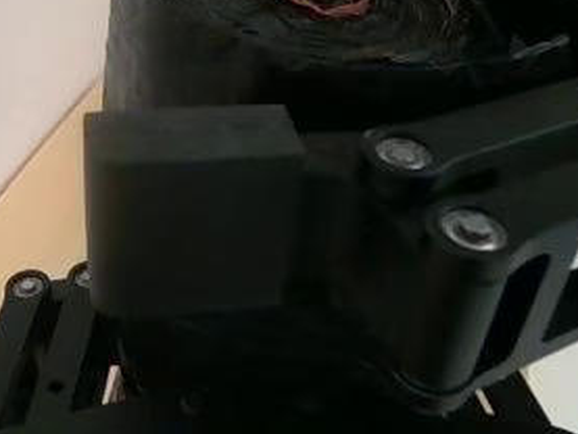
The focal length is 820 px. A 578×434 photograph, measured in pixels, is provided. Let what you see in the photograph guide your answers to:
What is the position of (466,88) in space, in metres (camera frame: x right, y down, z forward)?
(0.023, -0.017, 0.107)

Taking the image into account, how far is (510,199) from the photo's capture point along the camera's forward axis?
91 mm

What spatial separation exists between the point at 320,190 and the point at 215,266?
0.014 metres

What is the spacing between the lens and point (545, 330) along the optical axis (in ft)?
0.336

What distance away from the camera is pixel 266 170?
0.288ft

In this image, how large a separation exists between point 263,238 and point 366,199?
12 millimetres

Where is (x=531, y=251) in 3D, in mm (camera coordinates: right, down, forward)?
(25, 3, 88)

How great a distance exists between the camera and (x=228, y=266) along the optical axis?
91 mm

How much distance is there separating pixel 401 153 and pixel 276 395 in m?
0.052

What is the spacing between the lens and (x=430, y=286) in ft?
0.293

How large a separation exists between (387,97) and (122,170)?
0.038 m

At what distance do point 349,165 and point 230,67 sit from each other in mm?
23

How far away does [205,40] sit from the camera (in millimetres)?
105

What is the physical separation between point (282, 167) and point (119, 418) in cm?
5.4

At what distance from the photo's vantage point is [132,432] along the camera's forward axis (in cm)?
12.0

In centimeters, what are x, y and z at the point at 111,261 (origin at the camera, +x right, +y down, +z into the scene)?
(-1.9, 0.5, 8.7)

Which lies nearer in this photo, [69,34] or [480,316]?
[480,316]

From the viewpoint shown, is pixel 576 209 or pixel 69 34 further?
pixel 69 34

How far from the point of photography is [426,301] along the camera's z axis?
9.0 cm

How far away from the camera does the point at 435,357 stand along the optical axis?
9.3 centimetres
